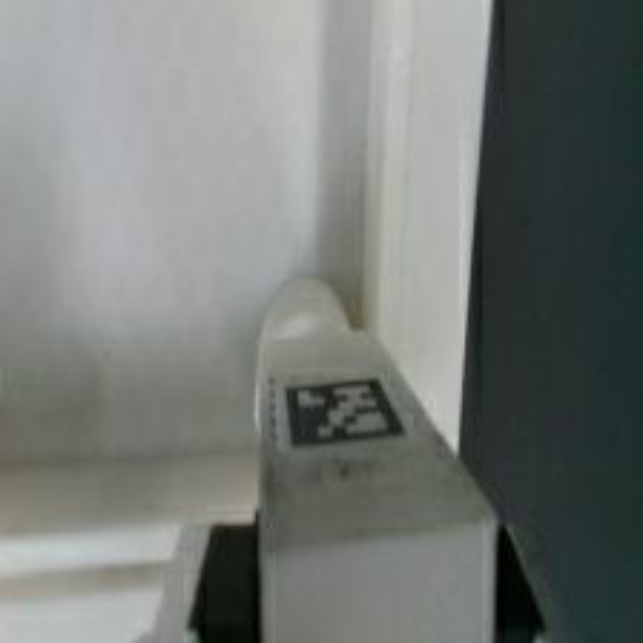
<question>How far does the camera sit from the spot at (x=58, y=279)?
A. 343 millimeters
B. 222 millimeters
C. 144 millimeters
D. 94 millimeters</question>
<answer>C</answer>
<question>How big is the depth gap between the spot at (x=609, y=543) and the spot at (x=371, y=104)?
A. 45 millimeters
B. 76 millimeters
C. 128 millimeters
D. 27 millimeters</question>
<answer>A</answer>
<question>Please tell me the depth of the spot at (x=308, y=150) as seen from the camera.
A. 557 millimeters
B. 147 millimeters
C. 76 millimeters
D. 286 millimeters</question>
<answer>B</answer>
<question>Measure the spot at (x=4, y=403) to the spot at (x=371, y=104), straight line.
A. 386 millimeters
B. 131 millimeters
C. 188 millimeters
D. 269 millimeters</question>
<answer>B</answer>
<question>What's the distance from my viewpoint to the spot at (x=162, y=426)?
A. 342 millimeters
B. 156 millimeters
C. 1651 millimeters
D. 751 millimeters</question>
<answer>B</answer>
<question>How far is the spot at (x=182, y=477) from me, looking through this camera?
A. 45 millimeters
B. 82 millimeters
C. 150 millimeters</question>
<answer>C</answer>
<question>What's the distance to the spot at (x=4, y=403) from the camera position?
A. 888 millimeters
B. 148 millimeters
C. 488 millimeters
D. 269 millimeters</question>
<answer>B</answer>
